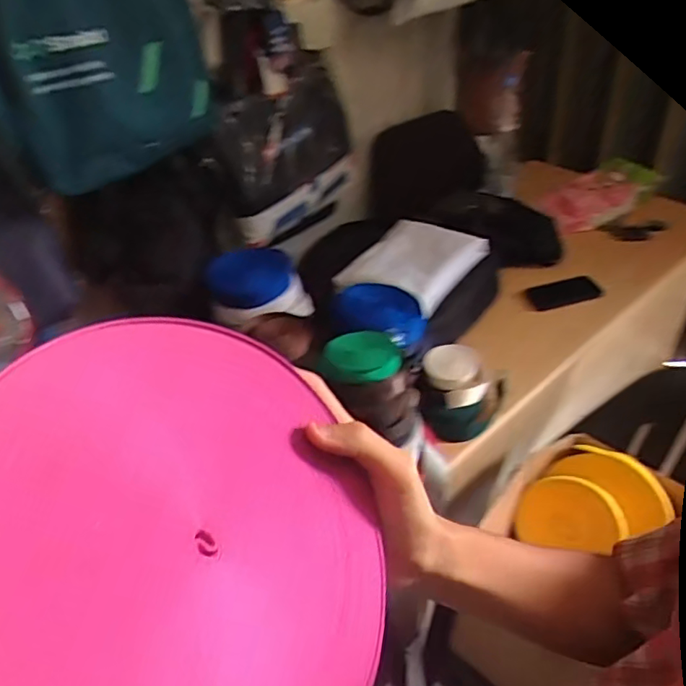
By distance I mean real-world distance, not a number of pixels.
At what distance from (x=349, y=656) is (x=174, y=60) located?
93.9 centimetres

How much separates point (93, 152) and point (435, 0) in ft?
3.053

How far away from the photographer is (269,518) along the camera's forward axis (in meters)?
0.270

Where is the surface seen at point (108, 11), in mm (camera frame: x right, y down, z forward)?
(-343, -485, 839)

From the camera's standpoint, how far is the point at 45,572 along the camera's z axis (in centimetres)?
20.6

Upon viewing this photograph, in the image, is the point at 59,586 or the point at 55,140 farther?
the point at 55,140

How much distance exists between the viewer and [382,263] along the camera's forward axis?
3.763 feet

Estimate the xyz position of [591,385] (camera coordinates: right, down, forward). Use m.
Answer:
(0.596, 0.103, 1.377)

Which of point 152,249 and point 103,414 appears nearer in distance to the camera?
point 103,414

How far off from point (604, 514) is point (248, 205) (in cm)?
95.5

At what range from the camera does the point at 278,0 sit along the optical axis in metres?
1.093

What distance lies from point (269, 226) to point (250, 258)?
249 millimetres

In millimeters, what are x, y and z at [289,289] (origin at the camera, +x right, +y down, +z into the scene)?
(-105, -106, 1134)

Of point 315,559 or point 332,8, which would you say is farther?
point 332,8

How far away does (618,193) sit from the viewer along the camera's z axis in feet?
4.881

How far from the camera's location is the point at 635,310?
123.8 centimetres

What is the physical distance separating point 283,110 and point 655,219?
0.976 metres

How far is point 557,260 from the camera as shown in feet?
4.333

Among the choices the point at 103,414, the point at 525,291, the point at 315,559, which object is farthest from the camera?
the point at 525,291

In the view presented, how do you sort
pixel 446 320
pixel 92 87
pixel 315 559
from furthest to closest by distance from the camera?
pixel 446 320, pixel 92 87, pixel 315 559

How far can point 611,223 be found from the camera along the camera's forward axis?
1.438 meters

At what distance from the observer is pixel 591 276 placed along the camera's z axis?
4.218 ft

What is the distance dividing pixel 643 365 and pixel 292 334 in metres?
0.985
